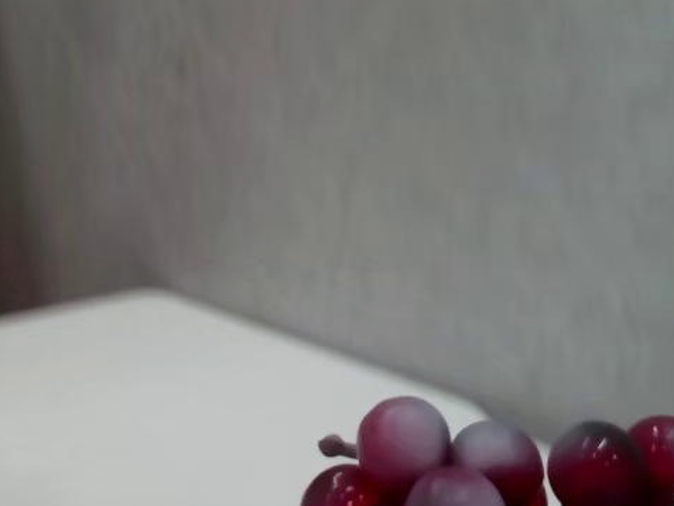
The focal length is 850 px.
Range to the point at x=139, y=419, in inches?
24.8
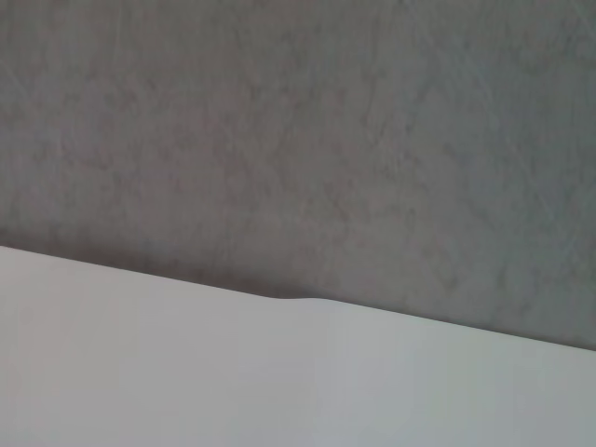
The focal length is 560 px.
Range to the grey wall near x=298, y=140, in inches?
20.9
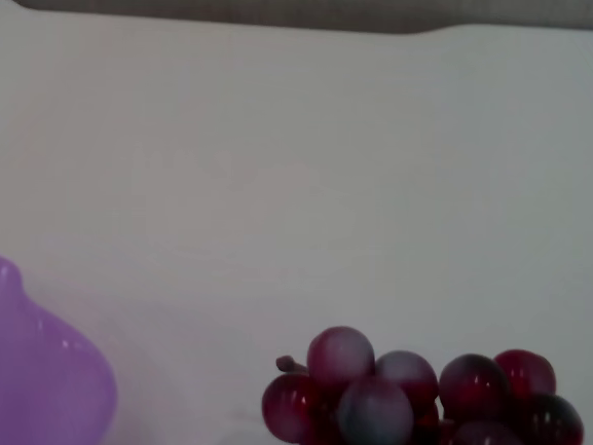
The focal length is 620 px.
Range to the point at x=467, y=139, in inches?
14.6
